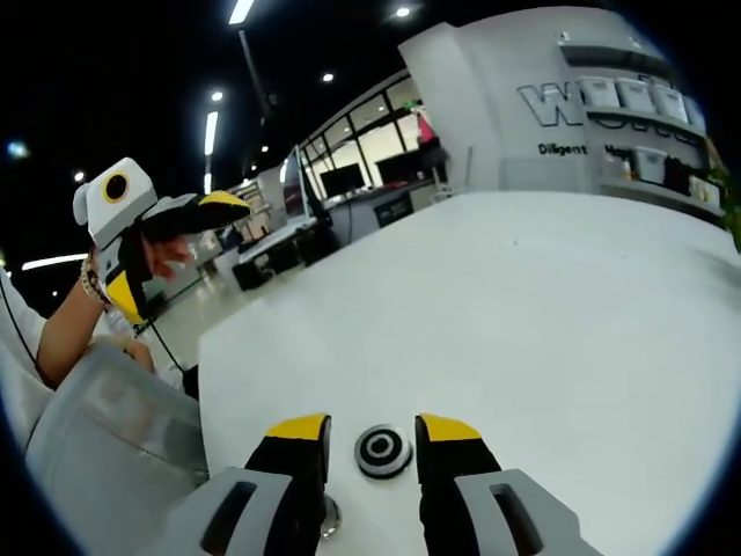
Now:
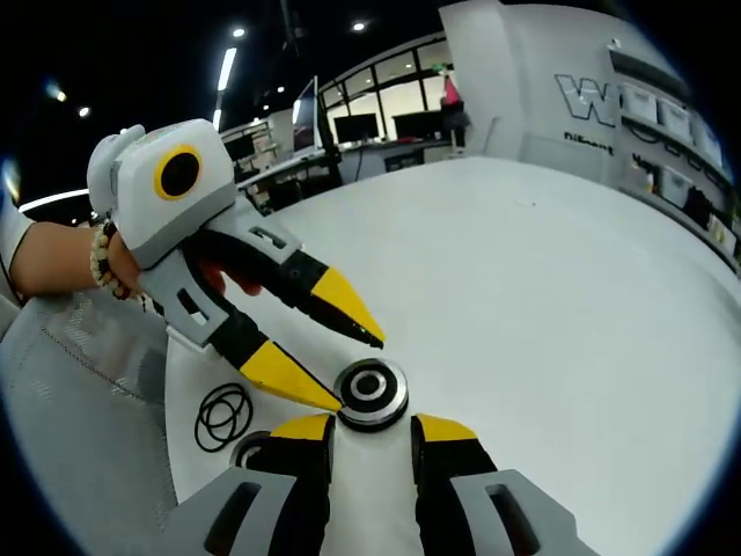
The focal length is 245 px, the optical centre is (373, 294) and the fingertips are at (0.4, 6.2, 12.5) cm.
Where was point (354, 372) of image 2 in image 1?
[369, 437]
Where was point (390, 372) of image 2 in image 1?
[396, 435]
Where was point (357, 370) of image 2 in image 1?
[370, 435]
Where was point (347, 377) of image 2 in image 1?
[364, 441]
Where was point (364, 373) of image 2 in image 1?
[376, 437]
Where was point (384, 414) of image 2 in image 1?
[394, 465]
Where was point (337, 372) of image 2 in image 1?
[356, 438]
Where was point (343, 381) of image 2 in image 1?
[361, 445]
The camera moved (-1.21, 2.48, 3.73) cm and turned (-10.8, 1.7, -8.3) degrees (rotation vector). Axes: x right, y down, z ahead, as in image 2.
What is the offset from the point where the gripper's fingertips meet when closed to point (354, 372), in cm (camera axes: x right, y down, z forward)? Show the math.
Same point in image 1: (369, 437)
Lens distortion: too large to triangulate
Estimated depth ≈ 13.4 cm
Right of the camera = (x - centre x) · depth / focal length = (354 - 373) · 13.4 / 245 = -1.0 cm
Down from the camera = (y - centre y) · depth / focal length = (372 - 294) · 13.4 / 245 = 4.3 cm
Offset = (right, down, depth) - fingertips = (-1.0, 4.3, 13.4) - (0.4, 6.2, 12.5) = (-1.4, -1.9, 0.9) cm
Would closing now pinch that exact spot? maybe
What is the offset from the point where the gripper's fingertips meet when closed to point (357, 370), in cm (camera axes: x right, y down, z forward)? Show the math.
Same point in image 1: (370, 435)
Lens distortion: too large to triangulate
Estimated depth ≈ 13.6 cm
Right of the camera = (x - centre x) · depth / focal length = (357 - 373) · 13.6 / 245 = -0.9 cm
Down from the camera = (y - centre y) · depth / focal length = (370 - 294) · 13.6 / 245 = 4.2 cm
Offset = (right, down, depth) - fingertips = (-0.9, 4.2, 13.6) - (0.4, 6.2, 12.5) = (-1.3, -2.0, 1.1) cm
Would closing now pinch that exact spot? no
